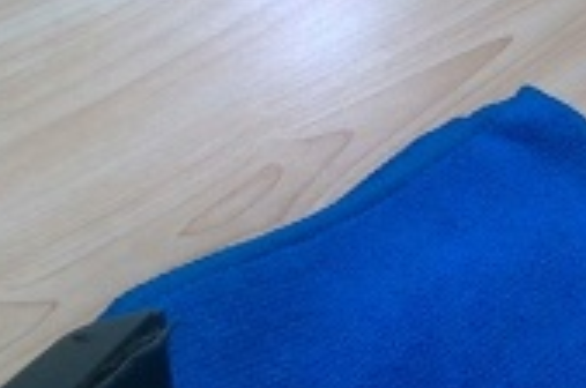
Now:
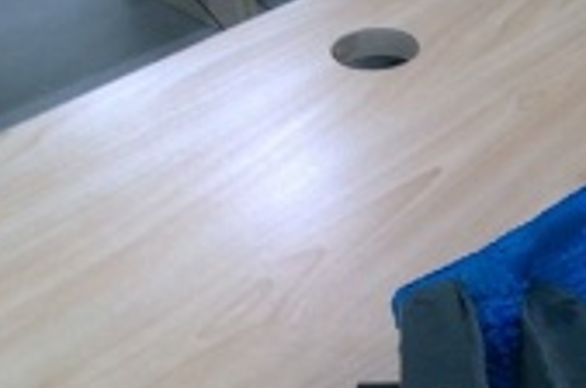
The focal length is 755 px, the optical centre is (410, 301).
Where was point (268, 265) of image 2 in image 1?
[280, 145]
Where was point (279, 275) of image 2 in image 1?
[292, 161]
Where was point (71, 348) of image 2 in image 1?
[18, 230]
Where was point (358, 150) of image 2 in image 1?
[409, 0]
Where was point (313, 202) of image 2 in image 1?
[345, 65]
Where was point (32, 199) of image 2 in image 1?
out of view
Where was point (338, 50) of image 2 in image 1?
out of view
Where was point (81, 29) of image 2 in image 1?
out of view
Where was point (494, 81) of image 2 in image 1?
out of view
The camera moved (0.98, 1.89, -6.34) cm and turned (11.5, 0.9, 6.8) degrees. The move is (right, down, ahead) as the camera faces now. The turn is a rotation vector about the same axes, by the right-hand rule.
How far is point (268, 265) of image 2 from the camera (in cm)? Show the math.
In image 1: (280, 145)
Lens distortion: small
Without the rotation = (280, 145) rotated by (-11.5, -0.9, -6.8) degrees = (262, 315)
Shift in y = 315 - 265 = 50 px
Pixels from centre = 315 - 301 = 14 px
Depth = (focal length * move down - pixels from centre * move ahead) / shift = (755 * 1.89 - 14 * (-6.34)) / 50 = (1426.95 - (-88.76)) / 50 = 1515.71 / 50 = 30.3 cm
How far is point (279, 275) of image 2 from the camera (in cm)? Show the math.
In image 1: (292, 161)
Lens distortion: small
Without the rotation = (292, 161) rotated by (-11.5, -0.9, -6.8) degrees = (275, 329)
Shift in y = 329 - 275 = 54 px
Pixels from centre = 329 - 301 = 28 px
Depth = (focal length * move down - pixels from centre * move ahead) / shift = (755 * 1.89 - 28 * (-6.34)) / 54 = (1426.95 - (-177.52)) / 54 = 1604.47 / 54 = 29.7 cm
